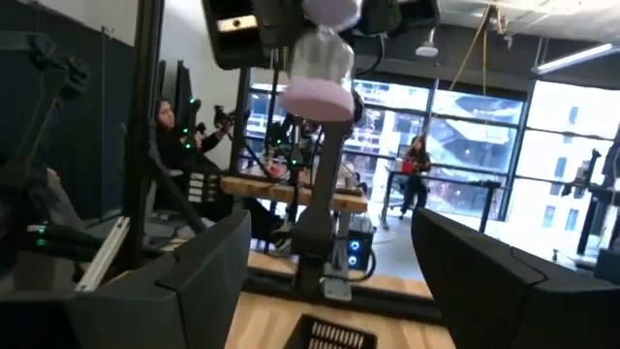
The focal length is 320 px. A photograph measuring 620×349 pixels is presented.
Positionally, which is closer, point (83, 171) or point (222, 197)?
point (222, 197)

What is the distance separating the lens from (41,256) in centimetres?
63.9

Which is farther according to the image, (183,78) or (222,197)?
(183,78)

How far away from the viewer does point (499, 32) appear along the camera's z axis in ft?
12.584

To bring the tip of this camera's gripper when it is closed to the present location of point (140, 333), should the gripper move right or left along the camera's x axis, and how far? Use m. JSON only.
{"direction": "left", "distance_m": 0.036}

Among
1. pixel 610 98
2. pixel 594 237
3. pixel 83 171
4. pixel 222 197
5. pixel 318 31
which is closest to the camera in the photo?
pixel 318 31

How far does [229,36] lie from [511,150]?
4707mm

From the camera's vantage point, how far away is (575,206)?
372.3 centimetres

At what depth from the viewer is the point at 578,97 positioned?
3923mm

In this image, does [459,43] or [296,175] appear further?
[459,43]

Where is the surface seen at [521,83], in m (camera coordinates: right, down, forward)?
(2.718, -1.105, 3.947)

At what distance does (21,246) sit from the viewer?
632 millimetres

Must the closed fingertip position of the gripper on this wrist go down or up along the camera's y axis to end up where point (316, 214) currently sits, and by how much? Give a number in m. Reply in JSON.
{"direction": "down", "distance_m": 0.064}

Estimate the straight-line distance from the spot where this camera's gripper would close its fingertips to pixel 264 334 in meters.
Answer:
0.456

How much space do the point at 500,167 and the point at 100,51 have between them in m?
4.767

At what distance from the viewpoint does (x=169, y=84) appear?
3.795m

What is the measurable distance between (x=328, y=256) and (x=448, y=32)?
169.22 inches

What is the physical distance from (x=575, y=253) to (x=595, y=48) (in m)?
2.052

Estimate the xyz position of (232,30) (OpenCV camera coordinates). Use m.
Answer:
(-0.058, -0.107, 0.239)

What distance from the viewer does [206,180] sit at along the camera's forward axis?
5.810 feet

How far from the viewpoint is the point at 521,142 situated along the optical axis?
4056 millimetres

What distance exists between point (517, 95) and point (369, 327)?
4492mm

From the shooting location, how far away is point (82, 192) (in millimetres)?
2812

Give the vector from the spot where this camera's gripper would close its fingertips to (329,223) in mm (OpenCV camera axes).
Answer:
(30, 79, 475)

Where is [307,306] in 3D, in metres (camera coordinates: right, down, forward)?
(-0.001, 0.252, 0.580)

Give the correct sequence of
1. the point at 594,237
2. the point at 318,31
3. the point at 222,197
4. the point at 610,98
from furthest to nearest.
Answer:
the point at 610,98
the point at 594,237
the point at 222,197
the point at 318,31

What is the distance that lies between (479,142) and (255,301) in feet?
14.148
